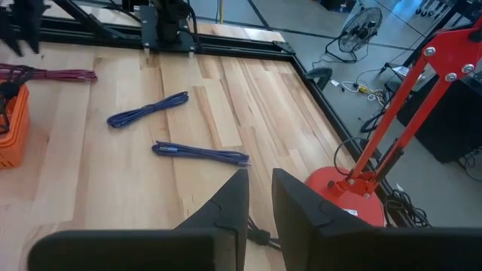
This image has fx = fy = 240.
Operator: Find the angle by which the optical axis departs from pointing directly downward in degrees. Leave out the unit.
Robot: 44
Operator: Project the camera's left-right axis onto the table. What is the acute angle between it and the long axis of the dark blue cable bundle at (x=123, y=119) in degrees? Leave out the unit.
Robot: 45
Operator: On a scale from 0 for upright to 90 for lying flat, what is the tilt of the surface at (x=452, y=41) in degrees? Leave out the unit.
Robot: 0
